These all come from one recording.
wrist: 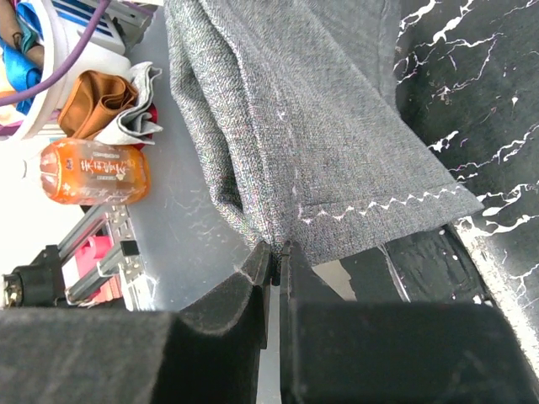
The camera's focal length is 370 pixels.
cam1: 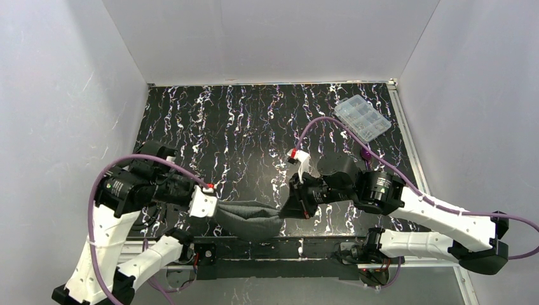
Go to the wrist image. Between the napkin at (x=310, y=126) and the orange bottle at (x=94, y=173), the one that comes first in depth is the napkin.
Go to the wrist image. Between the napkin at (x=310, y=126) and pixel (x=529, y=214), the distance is 243 mm.
